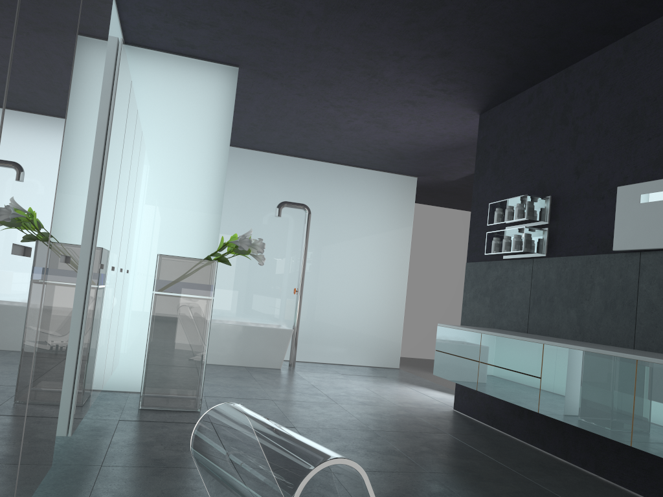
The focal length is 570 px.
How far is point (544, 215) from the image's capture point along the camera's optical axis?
5777 millimetres

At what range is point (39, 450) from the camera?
227 centimetres

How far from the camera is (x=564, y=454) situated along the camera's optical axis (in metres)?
5.16

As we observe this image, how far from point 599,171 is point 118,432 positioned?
184 inches

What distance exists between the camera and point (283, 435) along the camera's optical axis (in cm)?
153

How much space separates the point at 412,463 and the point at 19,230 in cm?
375

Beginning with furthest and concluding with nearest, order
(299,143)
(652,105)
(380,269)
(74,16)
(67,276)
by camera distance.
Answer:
(380,269)
(299,143)
(652,105)
(67,276)
(74,16)

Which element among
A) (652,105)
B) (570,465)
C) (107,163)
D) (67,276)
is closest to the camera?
(67,276)

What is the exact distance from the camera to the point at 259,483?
4.65 feet

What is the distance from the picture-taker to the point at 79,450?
4.02 meters

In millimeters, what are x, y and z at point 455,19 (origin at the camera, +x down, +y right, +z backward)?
(-2125, 1089, -5041)

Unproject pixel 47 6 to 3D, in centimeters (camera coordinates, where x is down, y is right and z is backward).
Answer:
(-72, -80, -161)

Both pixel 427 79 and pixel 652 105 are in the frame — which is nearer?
pixel 652 105

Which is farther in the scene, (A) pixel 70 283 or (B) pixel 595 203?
(B) pixel 595 203

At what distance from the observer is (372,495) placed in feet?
4.64

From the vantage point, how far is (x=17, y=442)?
1.89 metres

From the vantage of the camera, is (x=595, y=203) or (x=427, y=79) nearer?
(x=595, y=203)

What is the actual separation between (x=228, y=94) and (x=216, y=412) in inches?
213

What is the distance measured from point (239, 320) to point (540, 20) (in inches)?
248

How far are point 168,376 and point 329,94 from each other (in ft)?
13.0

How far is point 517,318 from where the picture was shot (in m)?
6.07

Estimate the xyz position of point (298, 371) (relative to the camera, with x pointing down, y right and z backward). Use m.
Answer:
(1.78, -0.54, -9.24)

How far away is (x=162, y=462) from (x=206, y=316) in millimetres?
1904
